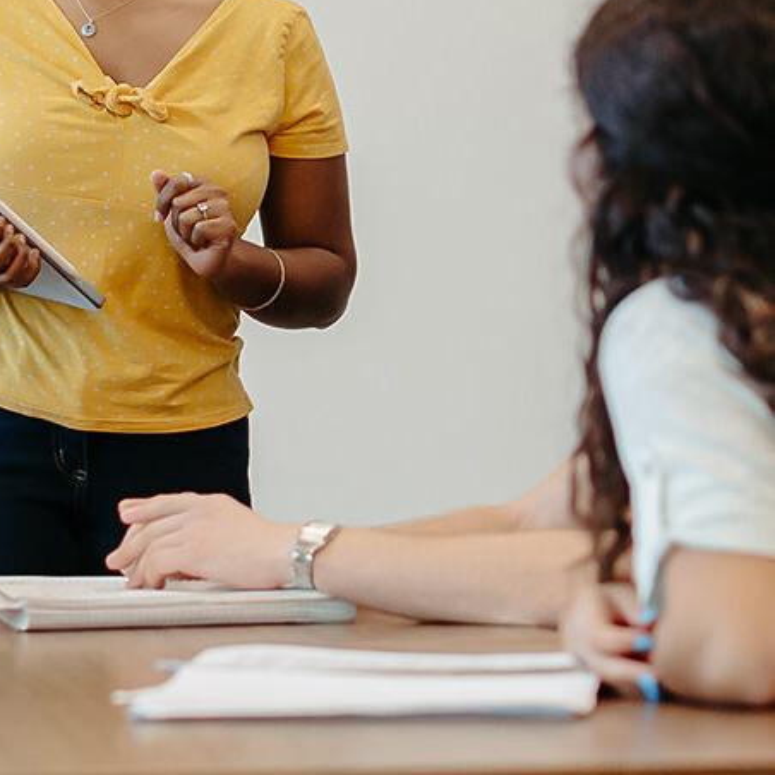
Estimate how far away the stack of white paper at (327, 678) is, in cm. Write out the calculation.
Edges: (120, 693), (597, 687)
True span: about 33.7 cm
Apparent span = sqrt((597 - 120)^2 + (693 - 687)^2) = 477 px
Focal length: about 3960 px
Distance = focal length * true span / apparent span = 3960 * 33.7 / 477 = 279.8 cm
